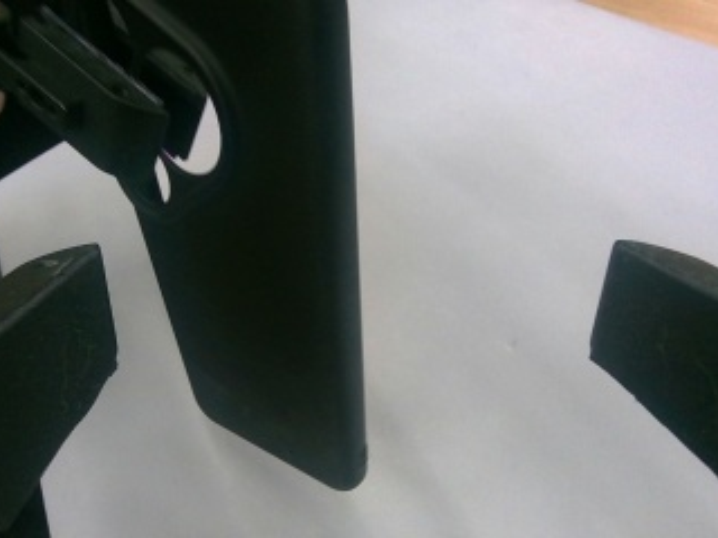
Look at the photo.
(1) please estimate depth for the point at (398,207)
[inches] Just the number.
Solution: 12.4
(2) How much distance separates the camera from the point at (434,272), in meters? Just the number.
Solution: 0.281
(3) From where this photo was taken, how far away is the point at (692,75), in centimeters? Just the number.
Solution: 33.3
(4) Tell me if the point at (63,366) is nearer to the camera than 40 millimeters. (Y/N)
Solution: N
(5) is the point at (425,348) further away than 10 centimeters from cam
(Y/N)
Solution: Y
